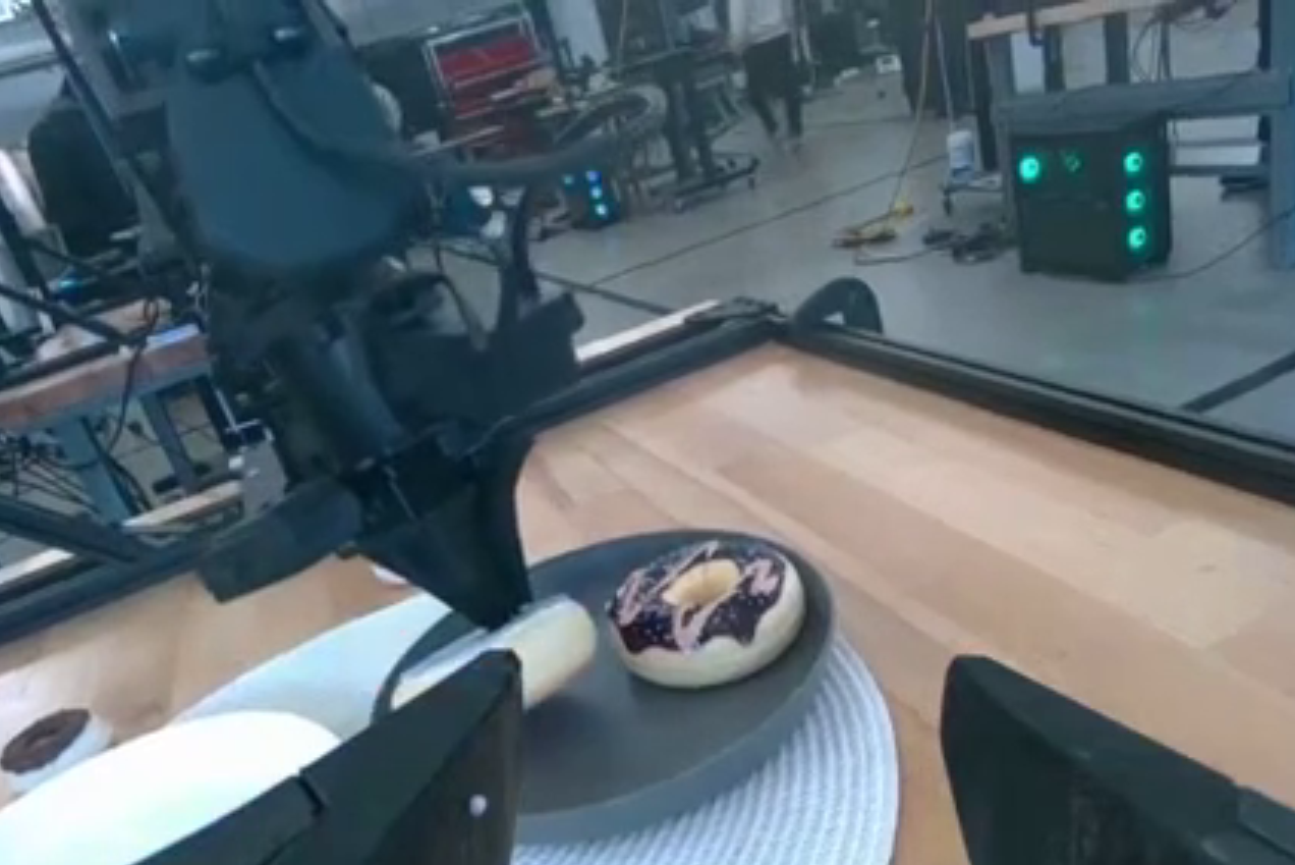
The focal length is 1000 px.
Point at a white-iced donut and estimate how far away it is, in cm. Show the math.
Pixel: (707, 609)
Edges: (617, 645), (802, 583)
Span in the image = sqrt((802 - 617)**2 + (645 - 583)**2) = 195 px
Real span ~ 7.7 cm
Distance from the camera = focal length * real span / span in the image = 1000 * 7.7 / 195 = 39.5 cm
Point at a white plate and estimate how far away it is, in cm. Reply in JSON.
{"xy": [117, 808], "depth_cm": 40.0}
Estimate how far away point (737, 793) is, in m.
0.329
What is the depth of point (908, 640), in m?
0.388
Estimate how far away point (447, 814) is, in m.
0.079
